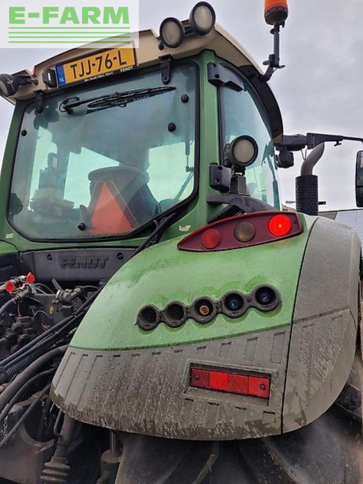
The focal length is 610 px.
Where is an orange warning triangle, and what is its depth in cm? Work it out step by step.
Location: (109, 214)
Opposite edges: (103, 183), (114, 233)
Span in pixels = √((114 − 103)² + (233 − 183)²) = 51 px
Physical span ≈ 30.2 cm
Distance = focal length × physical span / span in pixels = 610 × 30.2 / 51 = 361.2 cm
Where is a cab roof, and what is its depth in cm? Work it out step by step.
Location: (183, 50)
Opposite edges: (17, 73), (261, 72)
Span in pixels = √((261 − 17)² + (73 − 72)²) = 244 px
Physical span ≈ 143.6 cm
Distance = focal length × physical span / span in pixels = 610 × 143.6 / 244 = 359.0 cm
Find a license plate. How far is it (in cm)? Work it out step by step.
Location: (96, 65)
Opposite edges: (58, 76), (134, 55)
Span in pixels = √((134 − 58)² + (76 − 55)²) = 79 px
Physical span ≈ 47.9 cm
Distance = focal length × physical span / span in pixels = 610 × 47.9 / 79 = 369.9 cm
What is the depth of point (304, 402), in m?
2.317
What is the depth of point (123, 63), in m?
3.600
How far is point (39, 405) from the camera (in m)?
3.044
